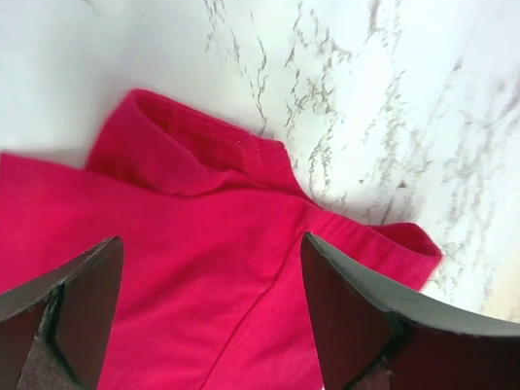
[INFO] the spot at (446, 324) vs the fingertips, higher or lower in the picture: lower
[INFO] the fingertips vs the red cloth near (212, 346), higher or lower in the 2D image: higher
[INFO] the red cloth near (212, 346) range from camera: 10.0 inches
